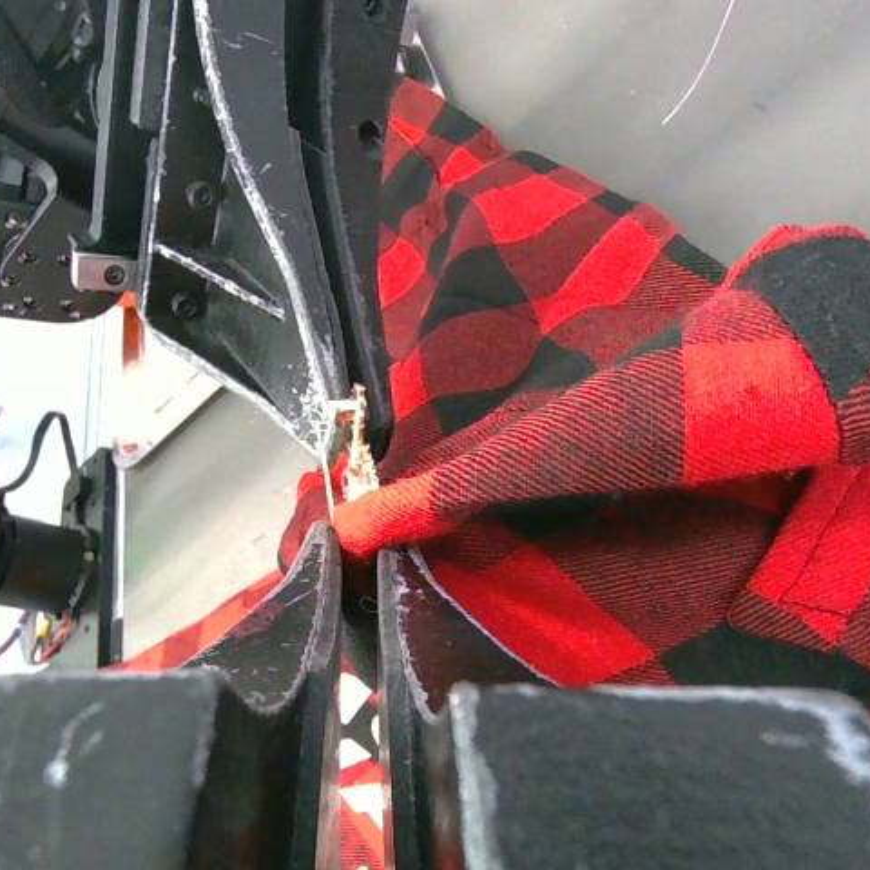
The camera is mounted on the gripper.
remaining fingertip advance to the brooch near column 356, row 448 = 1.3 cm
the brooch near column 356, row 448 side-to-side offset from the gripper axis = 0.2 cm left
